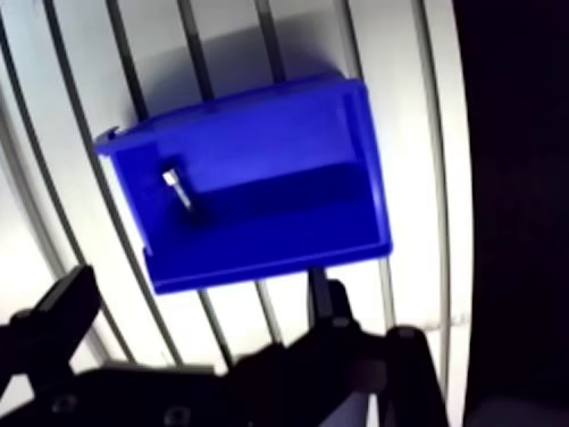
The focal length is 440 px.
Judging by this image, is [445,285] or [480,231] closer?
[445,285]

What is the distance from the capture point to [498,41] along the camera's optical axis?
1.092m

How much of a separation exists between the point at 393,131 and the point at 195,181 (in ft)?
0.471

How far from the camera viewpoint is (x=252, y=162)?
302 mm

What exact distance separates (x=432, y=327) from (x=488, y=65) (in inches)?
41.16

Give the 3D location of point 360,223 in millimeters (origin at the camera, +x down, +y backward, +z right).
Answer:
(6, -273, 48)

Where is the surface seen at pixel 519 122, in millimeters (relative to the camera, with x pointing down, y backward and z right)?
(-287, -1190, 730)

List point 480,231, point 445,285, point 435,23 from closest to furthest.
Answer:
point 435,23, point 445,285, point 480,231

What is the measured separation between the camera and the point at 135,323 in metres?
0.371

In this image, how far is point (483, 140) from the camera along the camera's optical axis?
1.220m

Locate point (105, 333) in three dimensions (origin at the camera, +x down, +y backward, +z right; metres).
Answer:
(0.115, -0.382, -0.172)

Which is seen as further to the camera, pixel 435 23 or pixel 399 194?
pixel 399 194

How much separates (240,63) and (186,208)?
0.113 m

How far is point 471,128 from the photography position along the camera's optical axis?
47.52 inches

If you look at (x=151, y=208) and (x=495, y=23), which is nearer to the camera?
(x=151, y=208)

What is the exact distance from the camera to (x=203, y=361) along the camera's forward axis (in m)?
0.386

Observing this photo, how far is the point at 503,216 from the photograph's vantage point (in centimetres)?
132.5

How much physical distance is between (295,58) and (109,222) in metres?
0.191

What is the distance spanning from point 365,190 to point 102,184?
198 mm

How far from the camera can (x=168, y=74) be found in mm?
279

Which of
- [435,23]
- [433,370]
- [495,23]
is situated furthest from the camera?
[495,23]

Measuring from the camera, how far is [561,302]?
1488 millimetres

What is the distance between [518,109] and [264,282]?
1.167 metres
